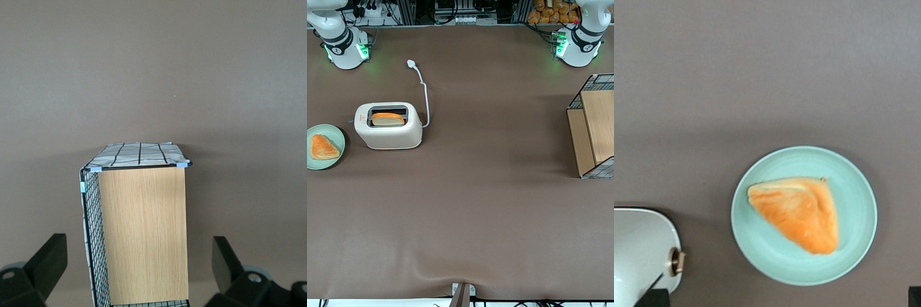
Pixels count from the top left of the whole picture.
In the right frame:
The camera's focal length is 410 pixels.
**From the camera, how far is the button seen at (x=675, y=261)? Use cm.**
Around 57.1 cm.

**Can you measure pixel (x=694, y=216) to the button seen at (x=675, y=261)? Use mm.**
Around 68 mm.

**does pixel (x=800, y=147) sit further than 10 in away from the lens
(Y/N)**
Y.

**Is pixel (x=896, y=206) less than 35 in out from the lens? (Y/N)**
Y.

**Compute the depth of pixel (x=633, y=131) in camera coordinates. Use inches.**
Around 23.3 in.

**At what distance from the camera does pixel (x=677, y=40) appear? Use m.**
Around 0.560 m.

